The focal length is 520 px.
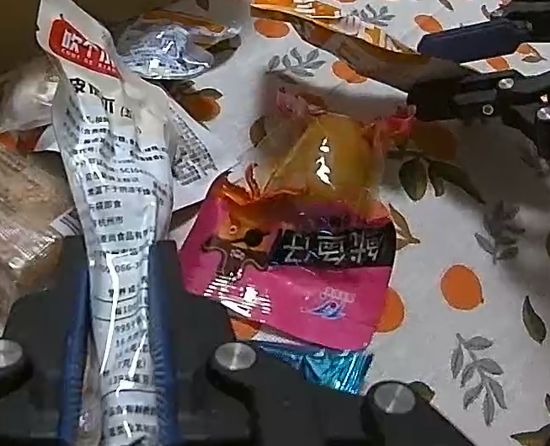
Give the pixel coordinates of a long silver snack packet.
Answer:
[109, 200]

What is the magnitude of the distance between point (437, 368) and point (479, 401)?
0.075ft

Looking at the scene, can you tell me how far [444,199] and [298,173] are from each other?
0.08 metres

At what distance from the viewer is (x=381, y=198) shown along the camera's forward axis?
0.22 meters

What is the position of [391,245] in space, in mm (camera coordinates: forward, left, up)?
(190, -44, -9)

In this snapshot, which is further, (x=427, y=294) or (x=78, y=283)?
(x=427, y=294)

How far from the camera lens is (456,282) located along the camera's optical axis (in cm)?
20.6

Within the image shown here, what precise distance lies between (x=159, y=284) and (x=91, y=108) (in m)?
0.06

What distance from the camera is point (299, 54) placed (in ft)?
0.89

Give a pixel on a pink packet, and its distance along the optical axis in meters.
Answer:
[298,235], 0.187 meters

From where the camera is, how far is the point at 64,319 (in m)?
0.09

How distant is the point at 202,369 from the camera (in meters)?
0.08

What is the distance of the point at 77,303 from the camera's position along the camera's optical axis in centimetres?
9.2

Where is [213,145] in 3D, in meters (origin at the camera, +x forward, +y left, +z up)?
(0.222, 0.027, 0.034)

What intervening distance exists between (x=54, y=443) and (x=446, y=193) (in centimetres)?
20.4

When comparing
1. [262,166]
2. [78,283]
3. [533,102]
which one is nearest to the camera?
[78,283]

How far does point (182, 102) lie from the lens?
235 millimetres

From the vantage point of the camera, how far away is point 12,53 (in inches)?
8.60

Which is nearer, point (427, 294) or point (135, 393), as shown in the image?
point (135, 393)
